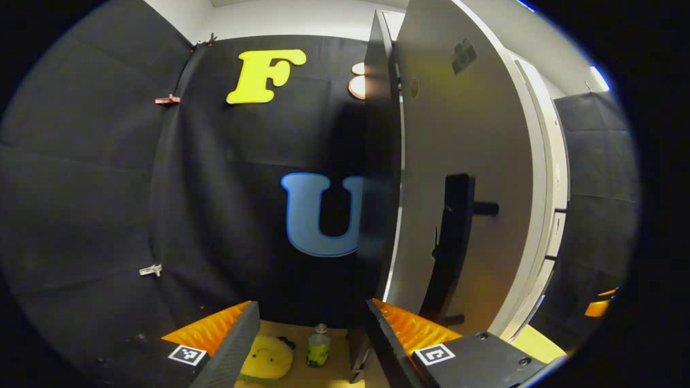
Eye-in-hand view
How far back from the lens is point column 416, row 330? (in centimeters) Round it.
Point column 416, row 330 sits about 10 centimeters away.

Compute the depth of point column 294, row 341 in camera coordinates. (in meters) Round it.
About 0.56 meters.

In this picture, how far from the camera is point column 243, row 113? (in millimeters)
Approximately 666 millimeters.

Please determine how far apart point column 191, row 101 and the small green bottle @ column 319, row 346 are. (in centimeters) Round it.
Roughly 104 centimeters.

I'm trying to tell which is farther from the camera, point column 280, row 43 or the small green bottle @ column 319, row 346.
The more distant is point column 280, row 43.

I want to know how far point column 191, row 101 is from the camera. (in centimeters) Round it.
Maybe 62 centimeters.

